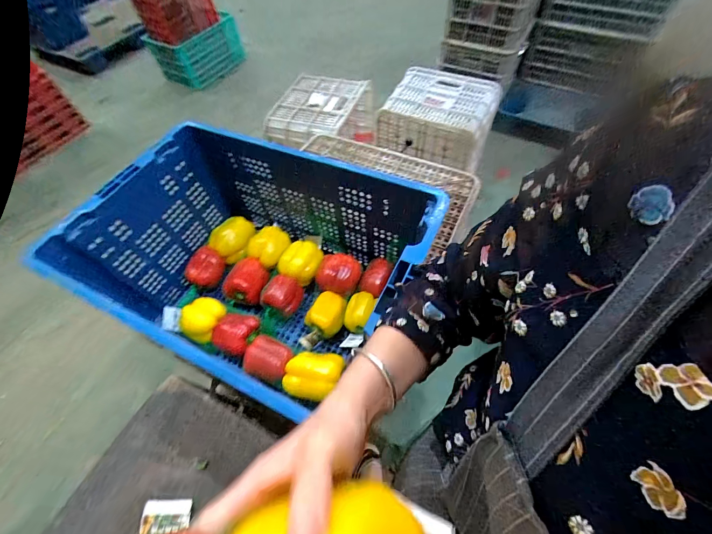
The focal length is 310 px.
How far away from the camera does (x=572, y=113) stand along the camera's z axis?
6.660ft

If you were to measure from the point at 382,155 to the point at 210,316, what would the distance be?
75.7 centimetres

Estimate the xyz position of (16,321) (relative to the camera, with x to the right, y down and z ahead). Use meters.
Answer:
(-1.462, 0.233, 1.352)

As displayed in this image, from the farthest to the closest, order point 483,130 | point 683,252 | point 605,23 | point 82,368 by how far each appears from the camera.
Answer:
point 605,23 > point 82,368 > point 483,130 > point 683,252

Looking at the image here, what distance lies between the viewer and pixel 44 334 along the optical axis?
1.36m

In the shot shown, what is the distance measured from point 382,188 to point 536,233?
37.4 cm

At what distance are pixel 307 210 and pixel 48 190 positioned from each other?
2060mm

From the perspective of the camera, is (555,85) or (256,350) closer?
(256,350)

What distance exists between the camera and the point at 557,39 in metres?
1.55

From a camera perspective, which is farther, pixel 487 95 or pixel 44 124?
pixel 44 124

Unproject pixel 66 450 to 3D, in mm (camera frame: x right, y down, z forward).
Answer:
(-1138, 721, 1232)

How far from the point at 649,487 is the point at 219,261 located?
78.9 centimetres

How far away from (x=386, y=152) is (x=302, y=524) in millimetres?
1091

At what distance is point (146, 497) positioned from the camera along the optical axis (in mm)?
403

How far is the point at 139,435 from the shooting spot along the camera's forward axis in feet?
1.46

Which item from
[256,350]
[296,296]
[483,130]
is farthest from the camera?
[483,130]

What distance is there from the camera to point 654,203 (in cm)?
14.4

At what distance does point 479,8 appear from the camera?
156.9 cm

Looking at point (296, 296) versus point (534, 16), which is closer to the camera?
point (296, 296)

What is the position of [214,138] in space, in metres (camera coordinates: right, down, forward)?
(-0.294, -0.268, 0.650)

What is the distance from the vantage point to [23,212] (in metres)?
1.80

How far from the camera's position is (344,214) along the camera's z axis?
679 millimetres

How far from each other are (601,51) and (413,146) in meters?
1.45
